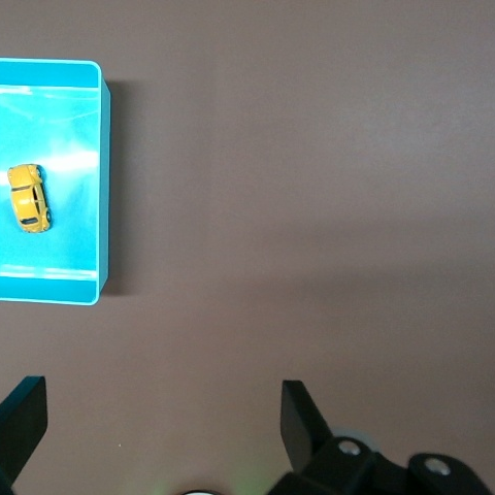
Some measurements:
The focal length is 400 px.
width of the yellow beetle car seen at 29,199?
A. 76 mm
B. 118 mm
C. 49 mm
C
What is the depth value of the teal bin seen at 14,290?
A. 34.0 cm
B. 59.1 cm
B
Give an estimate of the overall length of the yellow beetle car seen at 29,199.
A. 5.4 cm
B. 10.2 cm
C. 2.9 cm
B
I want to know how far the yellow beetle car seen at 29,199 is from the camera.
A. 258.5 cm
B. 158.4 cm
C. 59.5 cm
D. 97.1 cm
C
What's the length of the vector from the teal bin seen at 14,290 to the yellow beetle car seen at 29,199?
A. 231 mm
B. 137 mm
B
